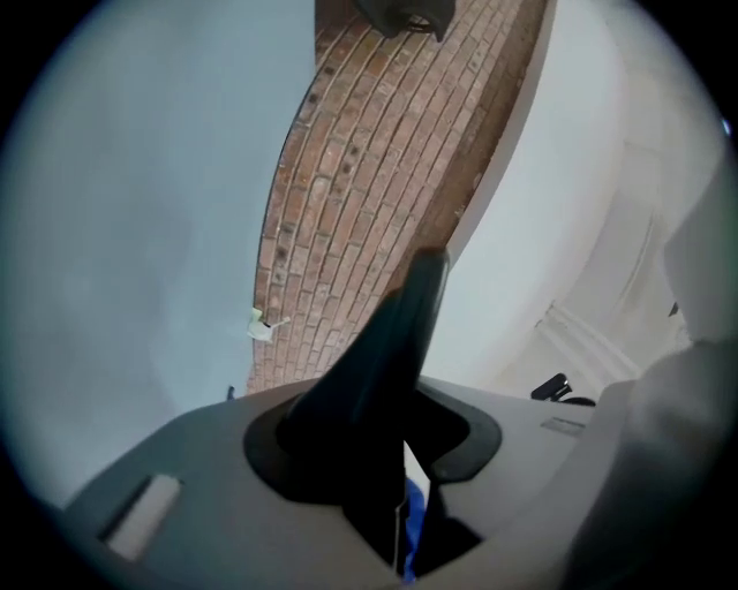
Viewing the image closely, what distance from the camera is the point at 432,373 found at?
1.037 meters

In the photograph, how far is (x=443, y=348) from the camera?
89.9 centimetres

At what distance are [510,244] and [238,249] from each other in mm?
982

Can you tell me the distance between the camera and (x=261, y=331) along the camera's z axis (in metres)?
0.642

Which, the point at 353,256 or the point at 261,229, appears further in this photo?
the point at 353,256

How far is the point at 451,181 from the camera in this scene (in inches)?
22.43

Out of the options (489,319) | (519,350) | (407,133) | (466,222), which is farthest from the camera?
(519,350)

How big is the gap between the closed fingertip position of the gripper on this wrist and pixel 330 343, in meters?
0.840

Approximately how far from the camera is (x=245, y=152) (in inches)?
9.21

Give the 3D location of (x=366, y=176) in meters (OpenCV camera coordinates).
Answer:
(-0.007, -0.384, 0.509)

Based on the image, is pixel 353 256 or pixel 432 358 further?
pixel 432 358

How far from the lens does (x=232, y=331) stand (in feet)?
1.476

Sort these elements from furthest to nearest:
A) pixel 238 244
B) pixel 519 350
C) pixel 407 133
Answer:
pixel 519 350, pixel 407 133, pixel 238 244

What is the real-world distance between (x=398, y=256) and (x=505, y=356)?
1.482m

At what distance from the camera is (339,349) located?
0.935 m

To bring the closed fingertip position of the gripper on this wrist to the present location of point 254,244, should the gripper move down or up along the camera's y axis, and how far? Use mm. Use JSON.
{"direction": "up", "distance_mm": 213}

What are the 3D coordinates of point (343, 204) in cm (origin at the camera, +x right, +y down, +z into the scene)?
(-8.5, -30.0, 54.4)

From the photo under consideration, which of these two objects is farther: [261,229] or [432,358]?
[432,358]

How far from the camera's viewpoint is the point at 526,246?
2.112 feet

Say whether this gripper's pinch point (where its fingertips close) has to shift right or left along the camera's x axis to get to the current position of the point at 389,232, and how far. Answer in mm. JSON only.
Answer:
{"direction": "right", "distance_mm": 71}

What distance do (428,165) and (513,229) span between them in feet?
1.445

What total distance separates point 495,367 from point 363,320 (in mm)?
1431

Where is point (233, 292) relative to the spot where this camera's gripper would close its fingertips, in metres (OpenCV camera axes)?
(-0.381, -0.058, 0.303)

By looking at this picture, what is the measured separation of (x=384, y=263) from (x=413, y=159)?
0.404 m

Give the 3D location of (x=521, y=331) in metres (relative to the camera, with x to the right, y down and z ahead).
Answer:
(1.242, 0.305, 1.128)

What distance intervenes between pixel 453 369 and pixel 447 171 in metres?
1.176

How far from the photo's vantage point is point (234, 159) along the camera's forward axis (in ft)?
0.701
